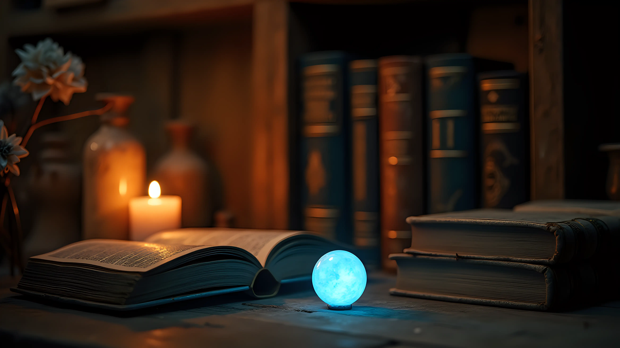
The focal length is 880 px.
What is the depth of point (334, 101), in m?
1.12
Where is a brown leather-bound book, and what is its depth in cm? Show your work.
Pixel: (399, 151)
Edges: (394, 270), (403, 56)
Apparent size = sqrt((403 - 394)**2 + (270 - 56)**2) = 214 px
True size ~ 26.3 cm
Depth = focal length * true size / apparent size = 880 * 26.3 / 214 = 108.1 cm
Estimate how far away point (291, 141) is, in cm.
115.3
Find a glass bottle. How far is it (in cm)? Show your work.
Pixel: (111, 172)
Edges: (106, 237), (118, 95)
Apparent size = sqrt((118 - 106)**2 + (237 - 95)**2) = 143 px
True size ~ 19.2 cm
Depth = focal length * true size / apparent size = 880 * 19.2 / 143 = 118.2 cm
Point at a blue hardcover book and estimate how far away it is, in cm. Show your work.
Pixel: (326, 146)
Edges: (322, 53), (328, 237)
Apparent size = sqrt((328 - 322)**2 + (237 - 53)**2) = 184 px
True size ~ 23.4 cm
Depth = focal length * true size / apparent size = 880 * 23.4 / 184 = 111.9 cm
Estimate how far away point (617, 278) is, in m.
0.93
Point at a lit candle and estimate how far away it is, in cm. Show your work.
Pixel: (154, 213)
Edges: (130, 227), (180, 197)
Apparent size = sqrt((180 - 130)**2 + (227 - 197)**2) = 58 px
True size ~ 7.6 cm
Depth = focal length * true size / apparent size = 880 * 7.6 / 58 = 115.3 cm
